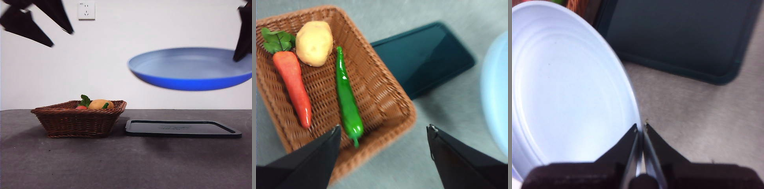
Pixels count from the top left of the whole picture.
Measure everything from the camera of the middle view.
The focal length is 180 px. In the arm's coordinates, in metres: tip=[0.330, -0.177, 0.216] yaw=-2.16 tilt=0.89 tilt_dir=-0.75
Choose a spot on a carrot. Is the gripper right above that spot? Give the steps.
Carrot: pixel (293, 87)
Spot straight below the gripper: (365, 161)
Offset right in the picture ≈ -0.123 m
Offset up in the picture ≈ 0.114 m
Picture right, in the arm's axes = (cos(yaw), sin(yaw)) = (cos(-2.16), sin(-2.16)) = (-0.556, -0.831)
Picture up, in the arm's axes = (-sin(yaw), cos(yaw)) = (0.831, -0.556)
Move = offset right × picture right + offset up × picture up = -0.123 × (-0.556, -0.831) + 0.114 × (0.831, -0.556) = (0.163, 0.039) m
Target = tip + move = (0.330, -0.177) + (0.163, 0.039) = (0.493, -0.138) m
Distance to move = √(0.163² + 0.039²) = 0.168 m
Lined up (within 0.02 m)? 0.168 ≥ 0.02, so no
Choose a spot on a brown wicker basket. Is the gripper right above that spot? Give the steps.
Brown wicker basket: pixel (386, 98)
Spot straight below the gripper: (365, 161)
Offset right in the picture ≈ 0.034 m
Offset up in the picture ≈ 0.113 m
Picture right, in the arm's axes = (cos(yaw), sin(yaw)) = (cos(-2.16), sin(-2.16)) = (-0.556, -0.831)
Picture up, in the arm's axes = (-sin(yaw), cos(yaw)) = (0.831, -0.556)
Move = offset right × picture right + offset up × picture up = 0.034 × (-0.556, -0.831) + 0.113 × (0.831, -0.556) = (0.075, -0.091) m
Target = tip + move = (0.330, -0.177) + (0.075, -0.091) = (0.405, -0.268) m
Distance to move = √(0.075² + (-0.091)²) = 0.118 m
Lined up (within 0.02 m)? 0.118 ≥ 0.02, so no
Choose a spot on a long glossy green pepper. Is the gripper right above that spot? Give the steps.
Long glossy green pepper: pixel (347, 99)
Spot straight below the gripper: (365, 161)
Offset right in the picture ≈ -0.035 m
Offset up in the picture ≈ 0.101 m
Picture right, in the arm's axes = (cos(yaw), sin(yaw)) = (cos(-2.16), sin(-2.16)) = (-0.556, -0.831)
Picture up, in the arm's axes = (-sin(yaw), cos(yaw)) = (0.831, -0.556)
Move = offset right × picture right + offset up × picture up = -0.035 × (-0.556, -0.831) + 0.101 × (0.831, -0.556) = (0.103, -0.027) m
Target = tip + move = (0.330, -0.177) + (0.103, -0.027) = (0.433, -0.204) m
Distance to move = √(0.103² + (-0.027)²) = 0.106 m
Lined up (within 0.02 m)? 0.106 ≥ 0.02, so no
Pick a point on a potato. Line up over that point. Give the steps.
Potato: pixel (314, 43)
Spot straight below the gripper: (365, 161)
Offset right in the picture ≈ -0.100 m
Offset up in the picture ≈ 0.189 m
Picture right, in the arm's axes = (cos(yaw), sin(yaw)) = (cos(-2.16), sin(-2.16)) = (-0.556, -0.831)
Picture up, in the arm's axes = (-sin(yaw), cos(yaw)) = (0.831, -0.556)
Move = offset right × picture right + offset up × picture up = -0.100 × (-0.556, -0.831) + 0.189 × (0.831, -0.556) = (0.213, -0.022) m
Target = tip + move = (0.330, -0.177) + (0.213, -0.022) = (0.543, -0.199) m
Distance to move = √(0.213² + (-0.022)²) = 0.214 m
Already lined up (within 0.02 m)? 0.214 ≥ 0.02, so no
